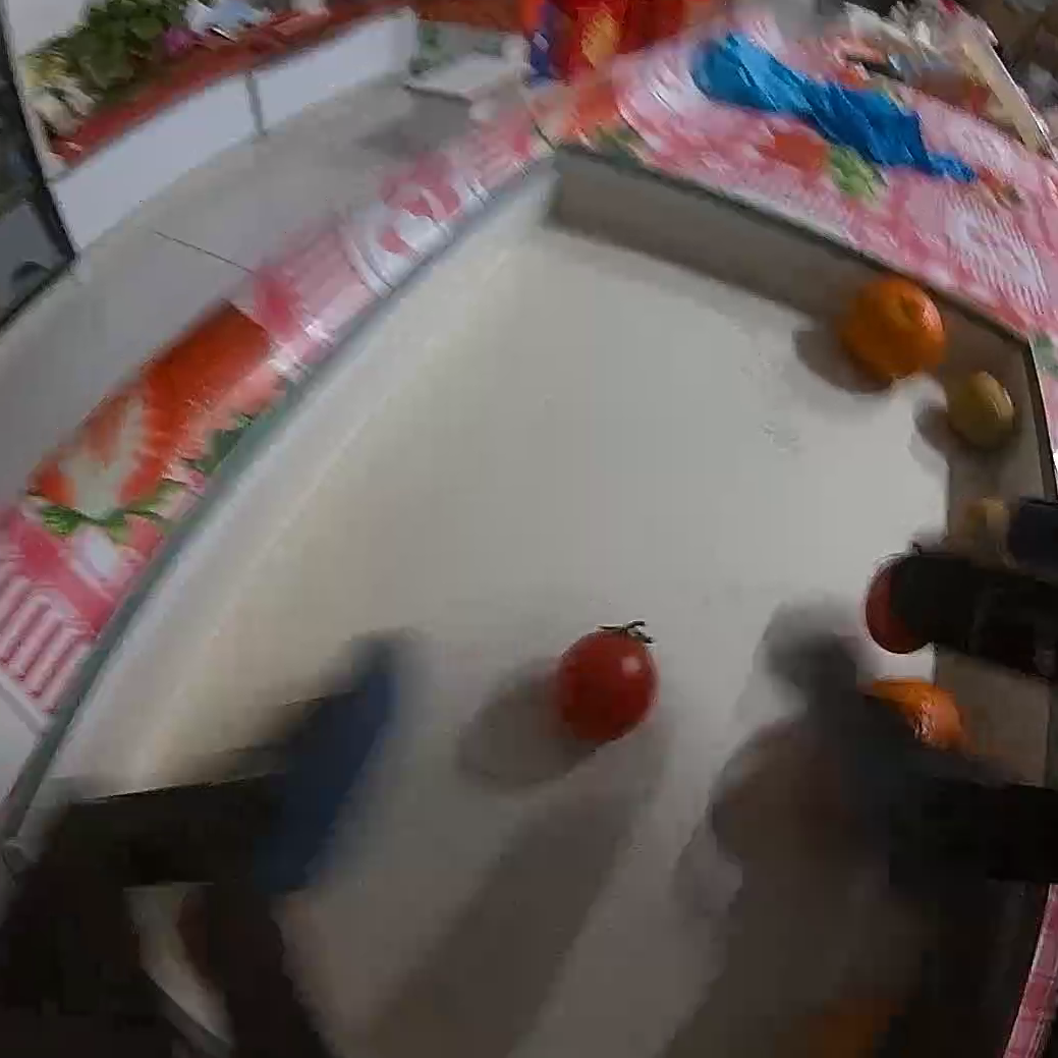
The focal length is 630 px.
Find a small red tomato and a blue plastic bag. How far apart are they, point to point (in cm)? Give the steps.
Small red tomato: at (604, 675), depth ~ 12.0 cm
Blue plastic bag: at (734, 68), depth ~ 36.6 cm
Difference across the image ~ 33.5 cm
Depth difference = 36.6 - 12.0 = 24.6 cm
Total distance = sqrt(difference across the image**2 + depth difference**2) = sqrt(33.5**2 + 24.6**2) = 41.6 cm
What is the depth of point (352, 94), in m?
1.435
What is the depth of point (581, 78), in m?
0.272
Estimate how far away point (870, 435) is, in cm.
20.4
